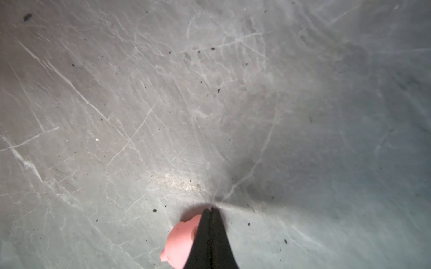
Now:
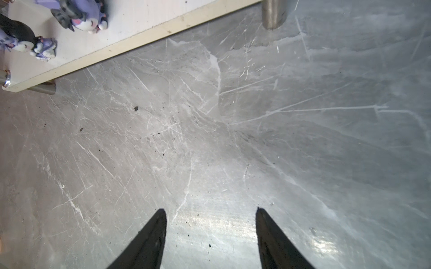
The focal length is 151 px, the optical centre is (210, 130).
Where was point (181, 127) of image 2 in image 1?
[266, 43]
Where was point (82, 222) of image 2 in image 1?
[40, 185]
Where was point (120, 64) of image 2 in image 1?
out of view
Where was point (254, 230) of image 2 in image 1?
[371, 229]
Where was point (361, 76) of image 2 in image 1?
out of view
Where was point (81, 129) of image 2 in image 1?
[26, 16]
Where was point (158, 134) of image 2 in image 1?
[211, 50]
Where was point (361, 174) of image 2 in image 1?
out of view
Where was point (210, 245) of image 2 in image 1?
[286, 241]
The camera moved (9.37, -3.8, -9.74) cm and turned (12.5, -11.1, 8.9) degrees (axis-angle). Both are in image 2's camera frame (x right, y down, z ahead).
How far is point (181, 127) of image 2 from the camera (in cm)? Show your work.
Match in image 1: (266, 43)
Lens distortion: small, but non-square pixels can throw off triangulation
Depth ≈ 20.8 cm
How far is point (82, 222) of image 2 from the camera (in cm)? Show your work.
Match in image 1: (40, 185)
Lens distortion: small, but non-square pixels can throw off triangulation
Depth ≈ 27.2 cm
